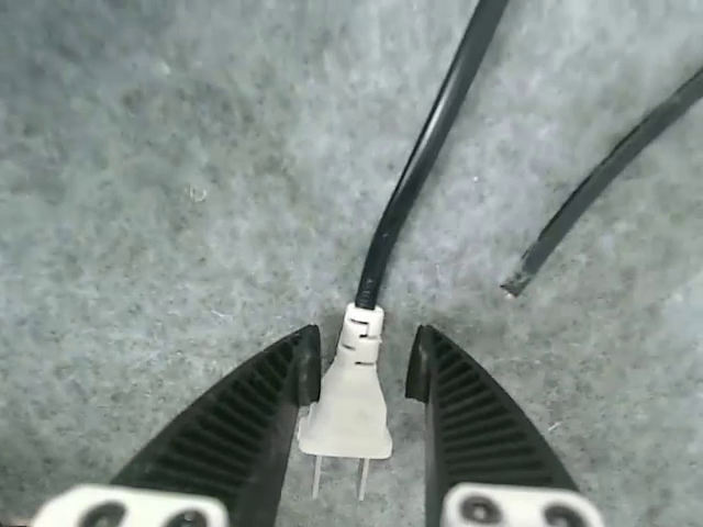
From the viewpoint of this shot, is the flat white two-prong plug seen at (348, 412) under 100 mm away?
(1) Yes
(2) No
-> 2
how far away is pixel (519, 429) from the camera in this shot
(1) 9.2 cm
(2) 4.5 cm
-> 1
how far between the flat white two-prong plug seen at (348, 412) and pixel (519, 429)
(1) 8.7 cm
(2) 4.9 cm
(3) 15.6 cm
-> 2
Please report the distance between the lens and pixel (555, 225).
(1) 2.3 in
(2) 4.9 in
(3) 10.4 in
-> 2
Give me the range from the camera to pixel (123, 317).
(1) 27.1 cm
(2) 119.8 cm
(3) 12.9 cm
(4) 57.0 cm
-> 3
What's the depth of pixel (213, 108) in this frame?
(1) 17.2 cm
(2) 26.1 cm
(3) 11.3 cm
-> 3
